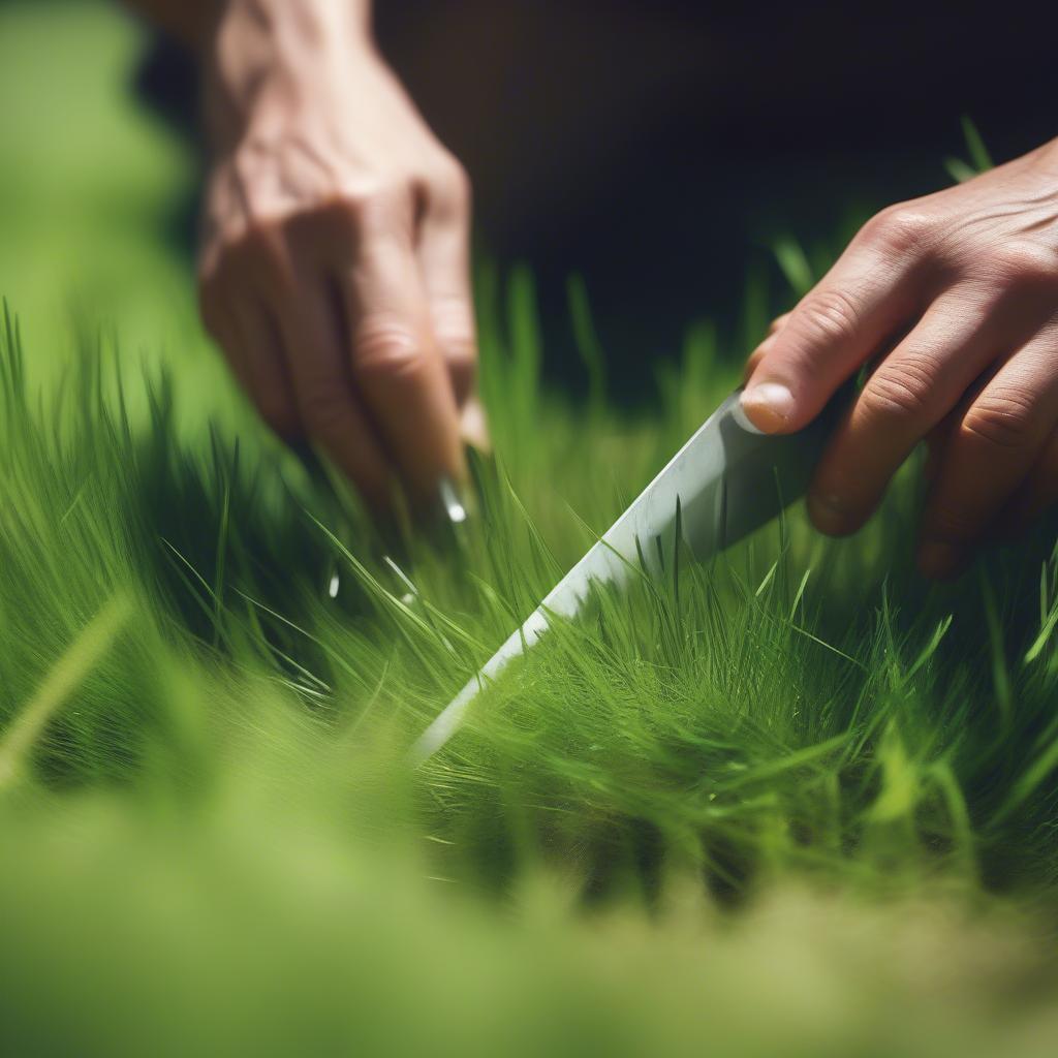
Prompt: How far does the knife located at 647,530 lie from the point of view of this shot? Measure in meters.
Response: ~0.446 meters

